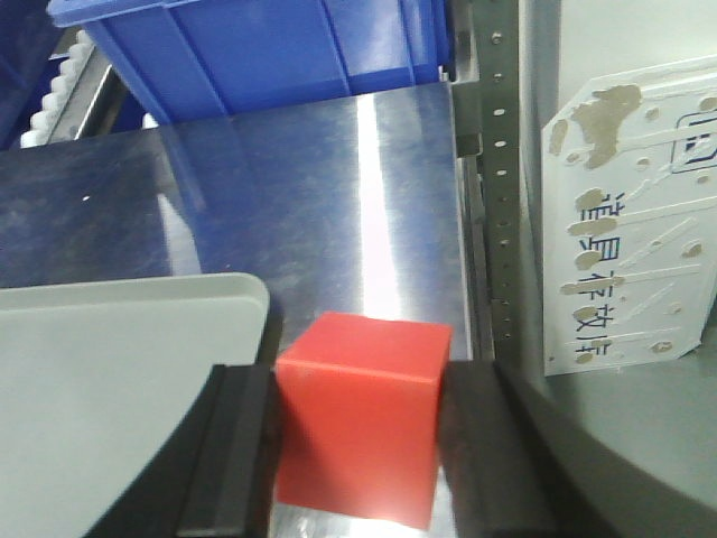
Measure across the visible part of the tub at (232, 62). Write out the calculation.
Real size: about 31.4 cm
Endpoints: (110, 62), (447, 62)
Apparent size = 447 - 110 = 337 px
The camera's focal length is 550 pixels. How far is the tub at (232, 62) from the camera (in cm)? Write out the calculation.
Depth = focal length * real size / apparent size = 550 * 31.4 / 337 = 51.2 cm
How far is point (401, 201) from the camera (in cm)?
40.6
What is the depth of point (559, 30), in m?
0.68
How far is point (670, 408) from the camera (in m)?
1.01
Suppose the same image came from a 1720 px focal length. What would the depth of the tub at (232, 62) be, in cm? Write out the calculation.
Depth = focal length * real size / apparent size = 1720 * 31.4 / 337 = 160.3 cm
